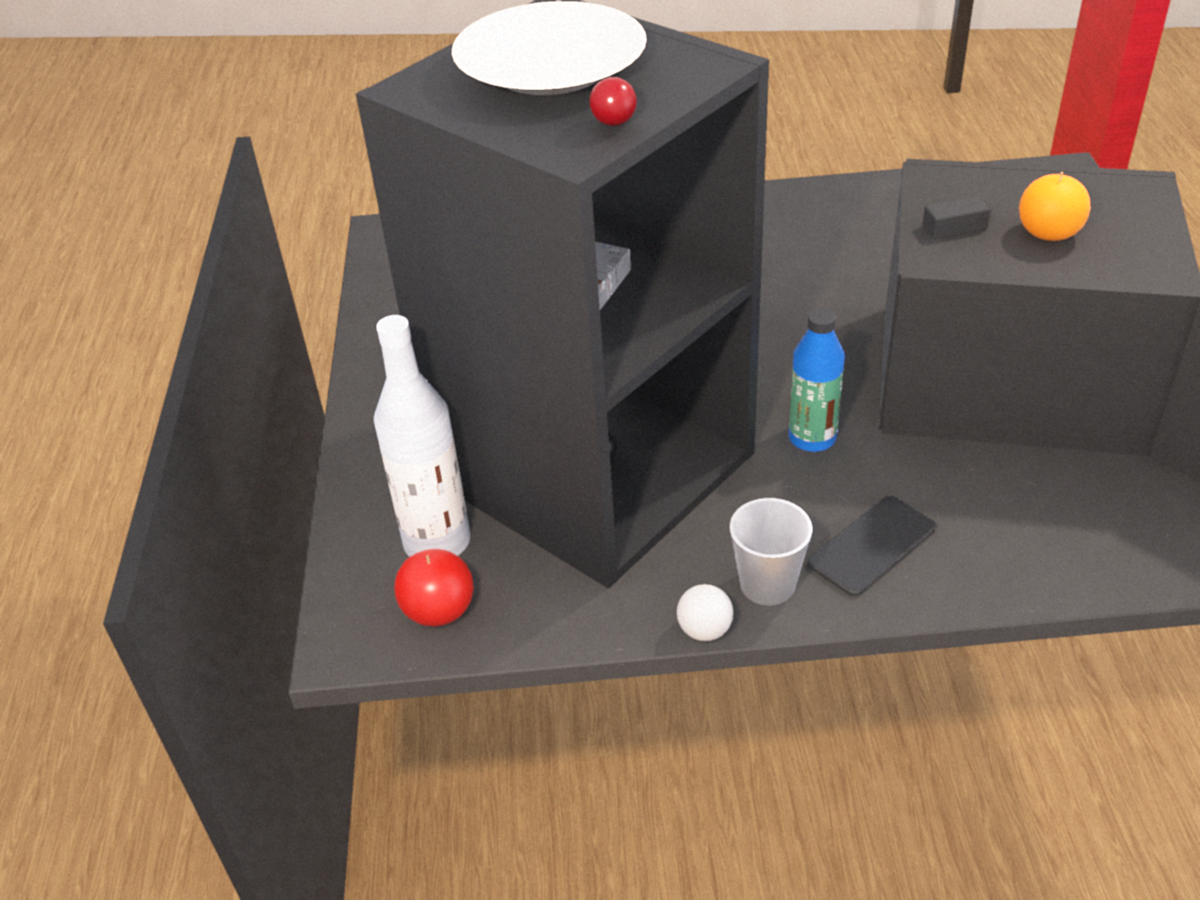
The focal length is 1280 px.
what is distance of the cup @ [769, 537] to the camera 1.36 meters
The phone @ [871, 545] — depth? 1.38 meters
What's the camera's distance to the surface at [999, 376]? 1.44 meters
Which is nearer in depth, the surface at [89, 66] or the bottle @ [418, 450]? the bottle @ [418, 450]
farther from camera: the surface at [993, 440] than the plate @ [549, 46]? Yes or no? yes
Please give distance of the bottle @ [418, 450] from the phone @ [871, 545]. 0.50 meters
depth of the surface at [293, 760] 1.78 meters
